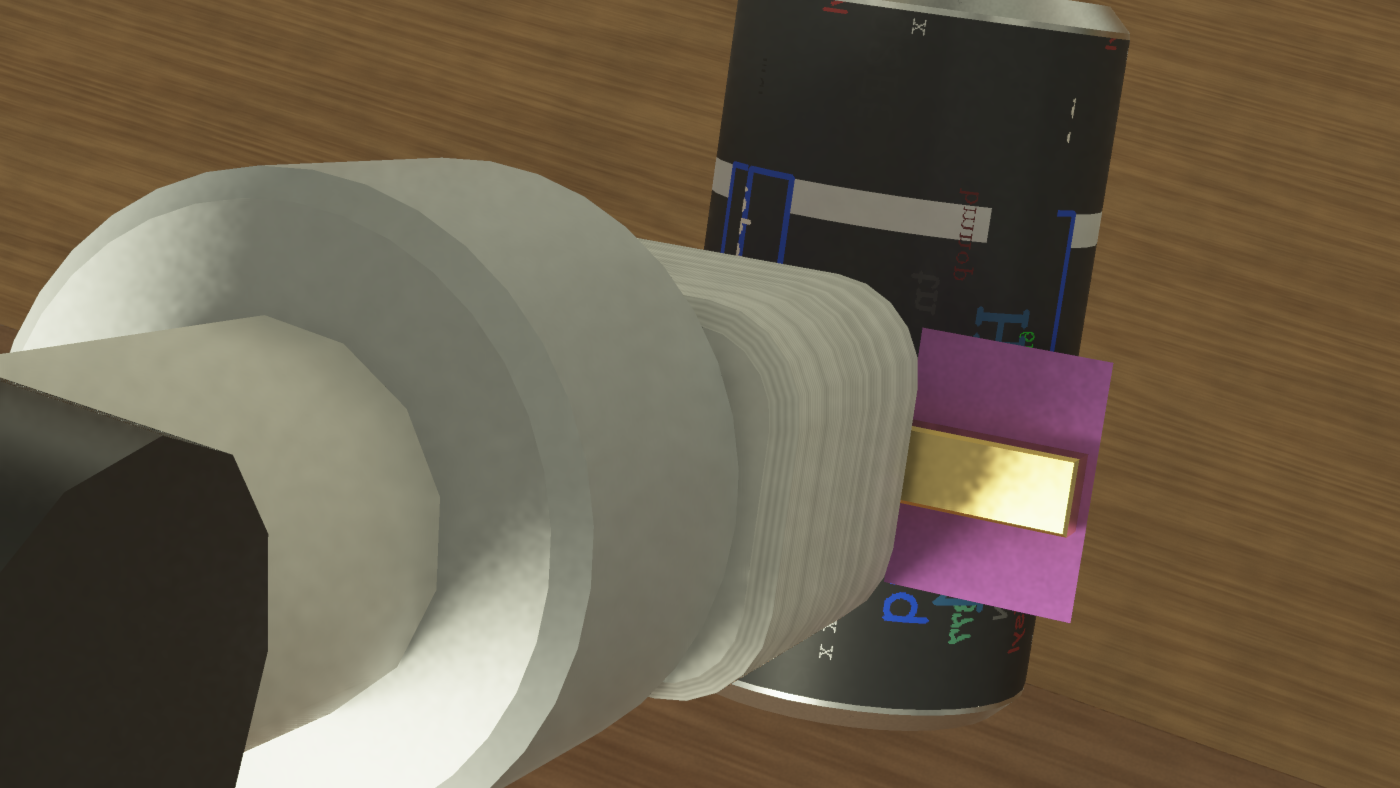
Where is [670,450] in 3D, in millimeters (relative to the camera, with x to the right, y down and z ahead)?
(-3, 6, 254)

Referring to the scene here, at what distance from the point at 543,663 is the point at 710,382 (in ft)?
0.143

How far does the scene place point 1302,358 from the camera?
6.048 feet

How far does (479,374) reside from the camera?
234mm

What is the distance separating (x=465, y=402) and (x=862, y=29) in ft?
0.582

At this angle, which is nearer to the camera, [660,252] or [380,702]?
[380,702]

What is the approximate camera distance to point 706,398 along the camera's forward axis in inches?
10.43

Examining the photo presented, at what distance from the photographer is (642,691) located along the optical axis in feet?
0.888

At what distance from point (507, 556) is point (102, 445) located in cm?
7.4

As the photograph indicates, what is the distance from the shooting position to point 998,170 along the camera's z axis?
0.399 meters

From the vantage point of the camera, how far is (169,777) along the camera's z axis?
18.6 cm

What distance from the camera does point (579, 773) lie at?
60.7 centimetres

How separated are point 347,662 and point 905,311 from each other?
18.8 cm

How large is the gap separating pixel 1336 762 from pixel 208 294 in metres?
1.437

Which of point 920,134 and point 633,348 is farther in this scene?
point 920,134

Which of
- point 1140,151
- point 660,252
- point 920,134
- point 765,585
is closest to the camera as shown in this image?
point 765,585

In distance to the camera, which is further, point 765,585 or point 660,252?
point 660,252

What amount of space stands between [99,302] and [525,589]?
0.173 feet

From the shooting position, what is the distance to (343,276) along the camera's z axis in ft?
0.783

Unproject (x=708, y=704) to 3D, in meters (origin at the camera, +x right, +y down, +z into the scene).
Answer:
(0.002, 0.077, 0.623)

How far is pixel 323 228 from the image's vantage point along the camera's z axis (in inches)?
9.40

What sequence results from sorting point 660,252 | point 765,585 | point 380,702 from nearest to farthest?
point 380,702, point 765,585, point 660,252

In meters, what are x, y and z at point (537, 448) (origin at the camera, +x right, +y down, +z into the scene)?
(-0.015, 0.005, 0.233)
